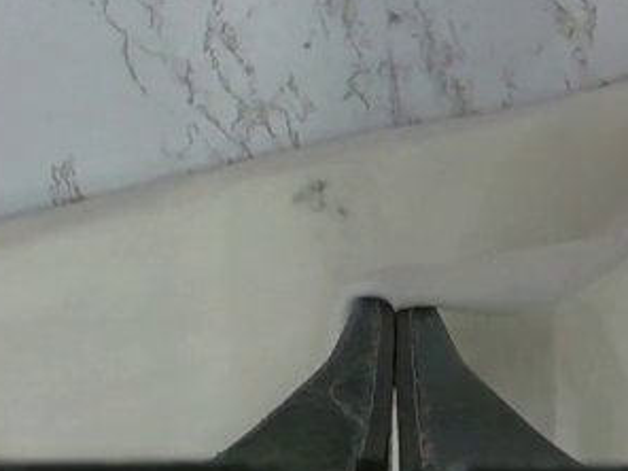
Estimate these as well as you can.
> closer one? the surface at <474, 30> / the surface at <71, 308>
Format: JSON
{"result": "surface at <474, 30>"}
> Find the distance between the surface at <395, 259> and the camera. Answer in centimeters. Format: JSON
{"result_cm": 32.4}
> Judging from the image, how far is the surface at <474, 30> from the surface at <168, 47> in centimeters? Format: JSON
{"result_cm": 13.1}
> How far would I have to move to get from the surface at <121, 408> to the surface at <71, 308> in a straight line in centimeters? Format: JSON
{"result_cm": 4.9}
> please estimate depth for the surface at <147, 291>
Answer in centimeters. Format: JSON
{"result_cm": 36.3}
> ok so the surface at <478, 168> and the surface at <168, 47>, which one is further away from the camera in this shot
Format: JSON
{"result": "surface at <168, 47>"}
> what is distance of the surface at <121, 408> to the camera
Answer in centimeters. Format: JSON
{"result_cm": 36.8}
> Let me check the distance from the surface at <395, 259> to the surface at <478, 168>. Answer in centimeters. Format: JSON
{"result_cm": 4.8}
